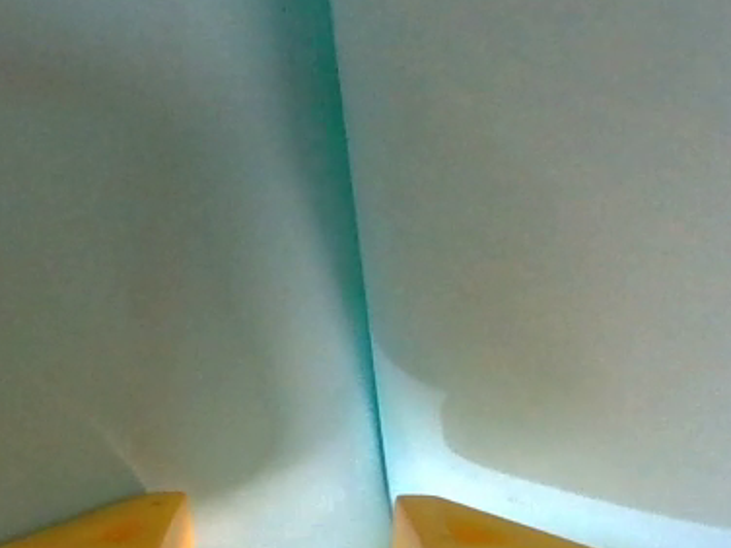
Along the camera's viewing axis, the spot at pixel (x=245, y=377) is 0.10 m out.
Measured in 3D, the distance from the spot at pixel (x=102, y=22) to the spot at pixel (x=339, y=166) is 0.04 m.
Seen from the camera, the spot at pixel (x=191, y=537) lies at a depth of 0.09 m.
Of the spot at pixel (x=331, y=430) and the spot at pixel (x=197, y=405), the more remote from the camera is the spot at pixel (x=331, y=430).
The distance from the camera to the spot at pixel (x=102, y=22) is 0.07 m.
